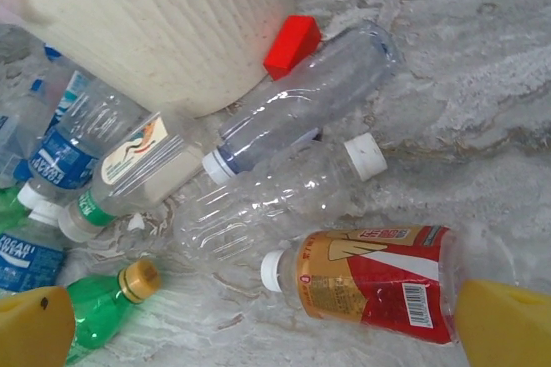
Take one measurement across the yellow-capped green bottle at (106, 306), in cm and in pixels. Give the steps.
Physical size ≈ 5.1 cm
Edges: (89, 276), (119, 329)
Size in the image = √((119 − 89)² + (329 − 276)²) = 61 px
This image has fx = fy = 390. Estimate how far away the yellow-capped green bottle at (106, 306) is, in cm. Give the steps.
Distance = focal length × physical size / size in the image = 390 × 5.1 / 61 = 32.6 cm
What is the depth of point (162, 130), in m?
0.343
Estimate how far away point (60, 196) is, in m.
0.414
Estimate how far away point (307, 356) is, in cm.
27.2
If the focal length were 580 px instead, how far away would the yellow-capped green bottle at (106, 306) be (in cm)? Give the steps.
Distance = focal length × physical size / size in the image = 580 × 5.1 / 61 = 48.5 cm
